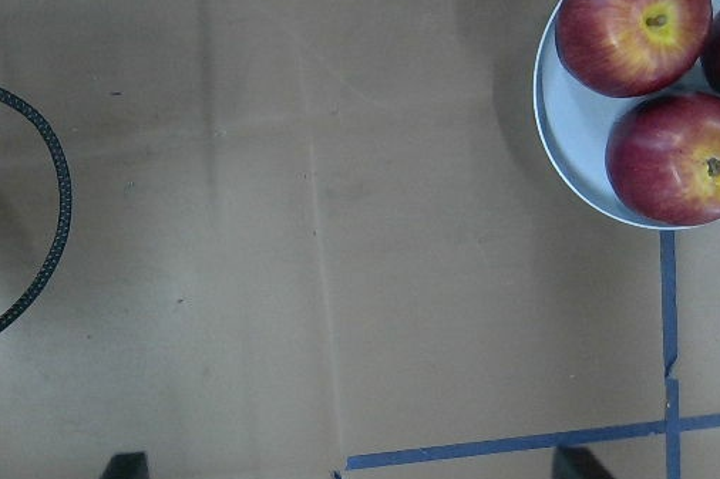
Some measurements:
Sliding the apple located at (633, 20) over to the plate located at (574, 117) would move it in the image in this vertical direction: down.
In image coordinates, the apple lies on the following side of the gripper: right.
The sideways direction that takes the gripper toward the plate located at (574, 117) is right.
